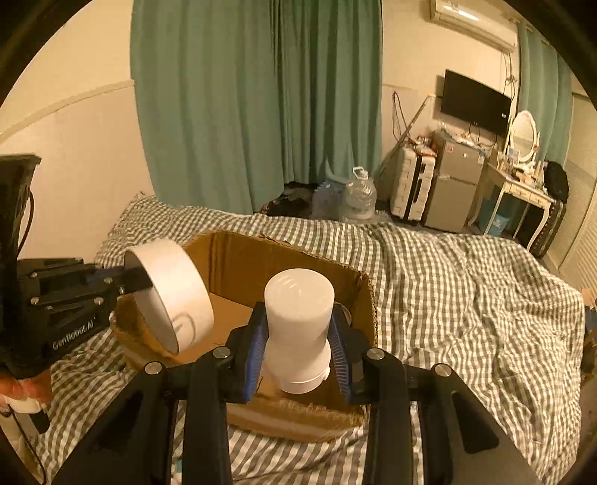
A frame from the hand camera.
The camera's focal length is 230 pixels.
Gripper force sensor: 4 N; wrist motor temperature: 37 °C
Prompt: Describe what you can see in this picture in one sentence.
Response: A black gripper holds a white bottle over an open cardboard box on a bed with checked covers, while another gripper at the left holds a white roll, and a room with curtains, a suitcase and a dressing table is behind.

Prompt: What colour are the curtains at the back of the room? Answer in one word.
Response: Green

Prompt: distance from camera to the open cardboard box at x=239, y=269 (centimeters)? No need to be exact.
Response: 39 cm

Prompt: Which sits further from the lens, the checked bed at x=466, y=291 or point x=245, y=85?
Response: Point x=245, y=85

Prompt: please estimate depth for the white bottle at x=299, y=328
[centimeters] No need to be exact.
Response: 10 cm

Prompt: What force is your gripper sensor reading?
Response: My gripper force sensor is reading 4 N.

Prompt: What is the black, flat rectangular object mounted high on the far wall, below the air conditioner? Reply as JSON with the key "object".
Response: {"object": "television"}

